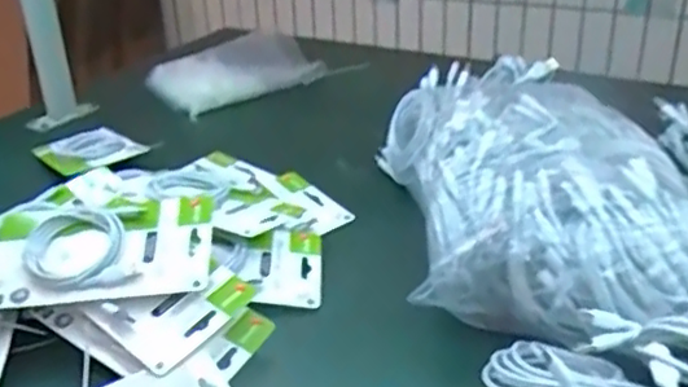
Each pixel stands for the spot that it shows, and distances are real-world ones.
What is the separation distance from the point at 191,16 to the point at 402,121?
109.4cm

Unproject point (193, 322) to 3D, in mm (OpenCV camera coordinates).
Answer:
(-114, 98, 556)

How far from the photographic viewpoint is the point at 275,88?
1035 mm

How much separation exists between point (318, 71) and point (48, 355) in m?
0.565

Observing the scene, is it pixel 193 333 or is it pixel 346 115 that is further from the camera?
pixel 346 115

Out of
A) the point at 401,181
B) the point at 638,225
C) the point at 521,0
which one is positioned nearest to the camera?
the point at 638,225

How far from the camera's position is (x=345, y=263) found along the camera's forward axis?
66.5 cm

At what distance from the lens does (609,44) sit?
137.8 cm

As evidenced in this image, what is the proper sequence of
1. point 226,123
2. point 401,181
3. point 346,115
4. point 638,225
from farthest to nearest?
point 346,115
point 226,123
point 401,181
point 638,225

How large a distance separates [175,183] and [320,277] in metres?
0.183

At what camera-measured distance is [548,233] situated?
0.521m

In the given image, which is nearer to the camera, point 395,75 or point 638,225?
point 638,225

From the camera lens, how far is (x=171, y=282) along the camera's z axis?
0.565 meters

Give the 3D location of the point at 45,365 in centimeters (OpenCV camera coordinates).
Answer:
(-24.4, 14.1, 59.6)

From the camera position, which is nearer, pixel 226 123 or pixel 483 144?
pixel 483 144

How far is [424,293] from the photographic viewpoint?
0.557 metres

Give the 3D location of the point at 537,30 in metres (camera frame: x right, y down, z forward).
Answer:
(0.360, -0.305, 1.430)

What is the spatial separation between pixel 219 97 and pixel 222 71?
3.7 cm

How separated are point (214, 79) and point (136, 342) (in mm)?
518

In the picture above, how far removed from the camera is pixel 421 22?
4.965 ft

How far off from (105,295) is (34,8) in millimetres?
436

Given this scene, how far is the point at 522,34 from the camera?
4.736 feet

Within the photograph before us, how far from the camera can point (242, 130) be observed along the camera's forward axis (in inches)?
39.10
